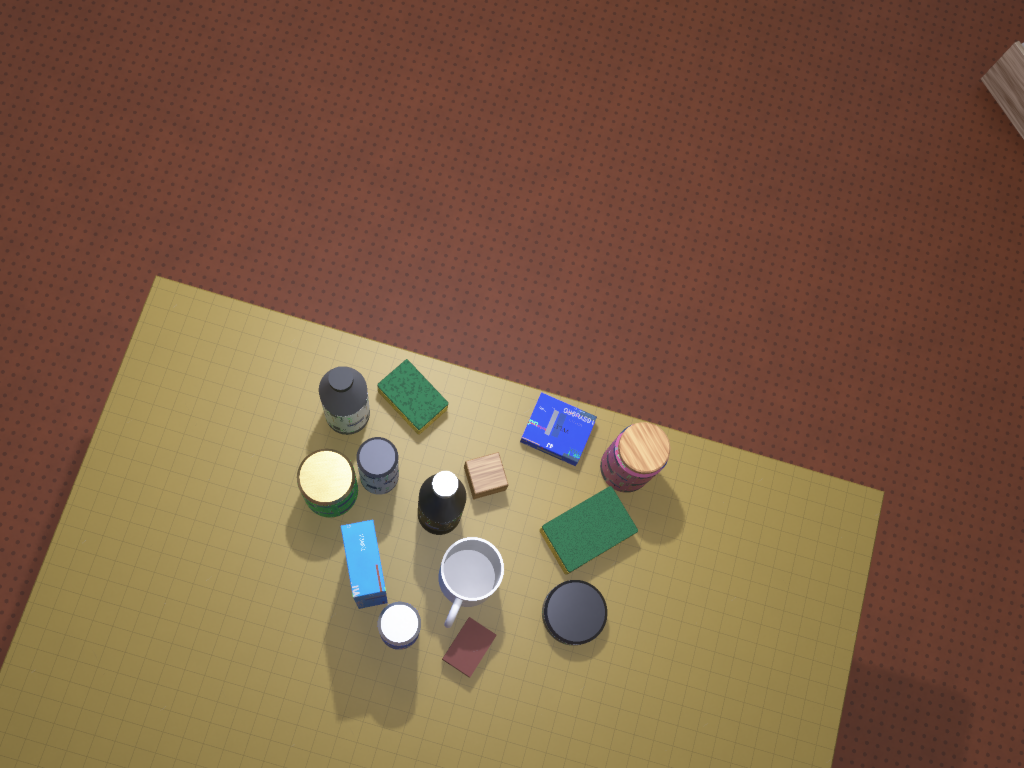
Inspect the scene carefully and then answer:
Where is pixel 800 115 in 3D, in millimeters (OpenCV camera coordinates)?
(631, -588, 2545)

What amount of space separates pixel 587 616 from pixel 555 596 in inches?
1.95

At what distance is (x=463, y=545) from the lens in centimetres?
152.2

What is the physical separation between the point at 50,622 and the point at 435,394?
0.582 meters

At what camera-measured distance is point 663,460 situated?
4.893 feet

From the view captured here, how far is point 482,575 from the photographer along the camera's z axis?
1.571 m

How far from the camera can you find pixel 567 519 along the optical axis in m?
1.566

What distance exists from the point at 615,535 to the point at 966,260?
52.37 inches

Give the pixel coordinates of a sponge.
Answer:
[588,530]

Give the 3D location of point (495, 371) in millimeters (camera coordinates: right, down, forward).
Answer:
(-33, -25, 2332)

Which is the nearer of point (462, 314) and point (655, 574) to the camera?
point (655, 574)

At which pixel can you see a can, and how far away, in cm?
(378, 465), 146.5 cm

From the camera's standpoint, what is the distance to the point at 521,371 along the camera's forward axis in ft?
7.666

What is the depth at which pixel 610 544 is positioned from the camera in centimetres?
156.2

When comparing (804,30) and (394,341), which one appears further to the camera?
(804,30)

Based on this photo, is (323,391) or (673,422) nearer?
(323,391)

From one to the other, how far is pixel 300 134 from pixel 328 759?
138.3 centimetres

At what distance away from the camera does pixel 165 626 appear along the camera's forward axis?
59.85 inches

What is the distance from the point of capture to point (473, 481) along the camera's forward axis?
1559mm
